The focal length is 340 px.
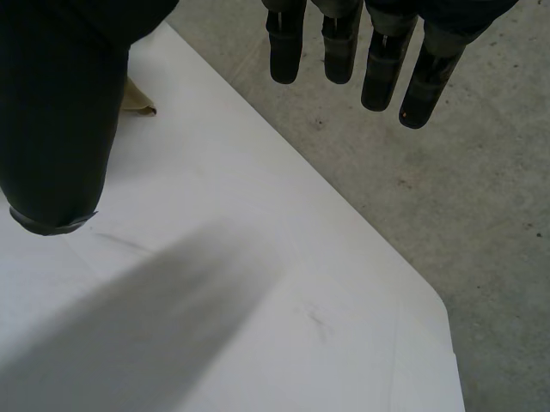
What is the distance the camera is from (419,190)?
659mm

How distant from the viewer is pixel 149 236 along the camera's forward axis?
29.5 centimetres

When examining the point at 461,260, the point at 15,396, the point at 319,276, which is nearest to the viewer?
the point at 15,396

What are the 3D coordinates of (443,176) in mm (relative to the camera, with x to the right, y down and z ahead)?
(323, -51, 636)

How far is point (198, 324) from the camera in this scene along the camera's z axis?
26.5 centimetres

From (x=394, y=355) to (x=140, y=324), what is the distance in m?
0.324

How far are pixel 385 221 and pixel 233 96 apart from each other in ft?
1.338

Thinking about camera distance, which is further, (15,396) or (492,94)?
(492,94)

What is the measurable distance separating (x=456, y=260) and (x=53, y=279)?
68.2 cm

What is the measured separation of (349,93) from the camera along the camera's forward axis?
658mm

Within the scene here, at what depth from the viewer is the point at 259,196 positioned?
0.474 m

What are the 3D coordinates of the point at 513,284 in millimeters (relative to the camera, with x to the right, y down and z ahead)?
(461, 156, 640)

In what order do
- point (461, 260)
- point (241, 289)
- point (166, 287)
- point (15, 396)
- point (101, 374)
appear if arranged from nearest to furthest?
1. point (15, 396)
2. point (101, 374)
3. point (166, 287)
4. point (241, 289)
5. point (461, 260)

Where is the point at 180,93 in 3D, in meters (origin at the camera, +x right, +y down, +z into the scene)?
(-0.145, -0.174, 0.533)

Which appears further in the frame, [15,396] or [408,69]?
[408,69]

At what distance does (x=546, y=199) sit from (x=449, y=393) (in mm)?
381

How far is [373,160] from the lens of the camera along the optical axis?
0.676 m

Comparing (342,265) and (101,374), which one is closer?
(101,374)

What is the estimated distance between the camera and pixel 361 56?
0.630m

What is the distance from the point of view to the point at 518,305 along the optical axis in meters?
0.647

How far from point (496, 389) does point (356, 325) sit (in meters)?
0.536

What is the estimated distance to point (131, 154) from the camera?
0.353 meters

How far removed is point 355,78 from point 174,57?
0.345 metres
